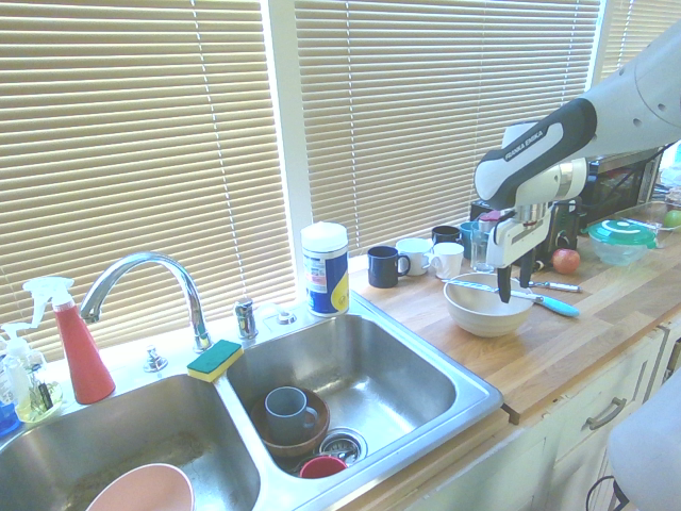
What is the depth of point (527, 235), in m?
0.830
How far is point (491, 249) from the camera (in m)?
0.787
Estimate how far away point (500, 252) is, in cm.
77.4
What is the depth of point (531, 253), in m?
0.879
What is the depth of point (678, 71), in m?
0.405
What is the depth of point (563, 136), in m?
0.524
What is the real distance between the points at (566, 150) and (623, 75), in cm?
9.6
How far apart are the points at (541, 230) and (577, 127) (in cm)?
39.8
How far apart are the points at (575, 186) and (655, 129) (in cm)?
22.0
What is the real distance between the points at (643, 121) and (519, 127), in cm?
28.8
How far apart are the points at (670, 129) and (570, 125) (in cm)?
9.8
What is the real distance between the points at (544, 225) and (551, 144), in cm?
37.0
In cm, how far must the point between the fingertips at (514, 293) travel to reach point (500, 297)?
4.9
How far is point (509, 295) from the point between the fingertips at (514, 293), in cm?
5.2
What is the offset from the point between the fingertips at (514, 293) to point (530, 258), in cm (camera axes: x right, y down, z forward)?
3.0, -7.4, -0.9
